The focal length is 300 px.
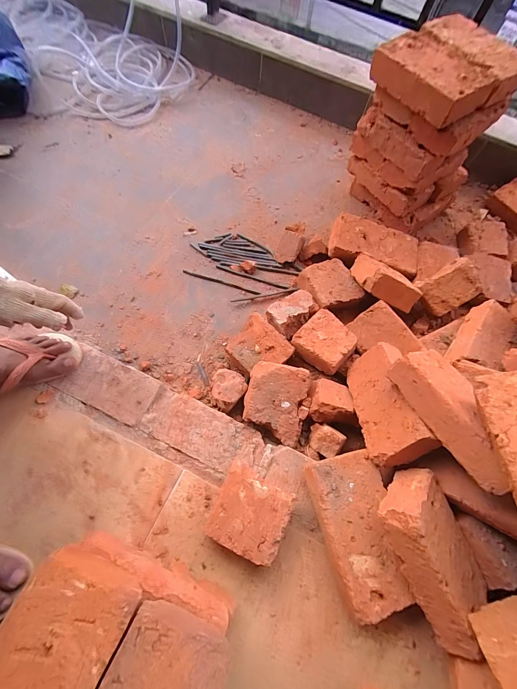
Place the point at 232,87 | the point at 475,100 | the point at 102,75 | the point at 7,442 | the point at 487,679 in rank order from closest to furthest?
the point at 487,679, the point at 7,442, the point at 475,100, the point at 102,75, the point at 232,87

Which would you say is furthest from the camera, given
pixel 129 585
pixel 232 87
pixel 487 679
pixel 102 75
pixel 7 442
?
pixel 232 87

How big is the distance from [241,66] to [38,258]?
743 millimetres

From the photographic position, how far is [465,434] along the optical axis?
1.203 ft

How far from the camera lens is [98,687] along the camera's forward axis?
0.873 ft

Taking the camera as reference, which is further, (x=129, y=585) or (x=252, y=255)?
(x=252, y=255)

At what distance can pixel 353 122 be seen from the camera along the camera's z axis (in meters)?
0.859

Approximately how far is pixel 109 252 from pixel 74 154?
29.2 cm

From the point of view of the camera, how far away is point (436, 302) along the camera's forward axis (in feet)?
2.024

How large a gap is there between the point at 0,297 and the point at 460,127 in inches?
31.07

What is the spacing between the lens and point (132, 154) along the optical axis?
75.6 cm

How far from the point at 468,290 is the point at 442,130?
0.298 meters

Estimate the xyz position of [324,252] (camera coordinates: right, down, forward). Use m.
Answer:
(0.155, -0.215, 0.696)

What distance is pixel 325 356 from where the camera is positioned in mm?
554

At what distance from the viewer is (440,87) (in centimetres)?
49.9

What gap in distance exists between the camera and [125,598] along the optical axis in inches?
11.48

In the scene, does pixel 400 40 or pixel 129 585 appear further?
pixel 400 40

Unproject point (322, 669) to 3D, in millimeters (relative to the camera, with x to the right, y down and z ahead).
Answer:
(85, 432, 395)

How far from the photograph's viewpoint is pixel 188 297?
654mm

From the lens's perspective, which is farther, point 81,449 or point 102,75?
point 102,75

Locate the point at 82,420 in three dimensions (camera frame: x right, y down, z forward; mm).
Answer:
(-290, 126, 489)

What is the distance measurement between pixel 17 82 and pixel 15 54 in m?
0.063
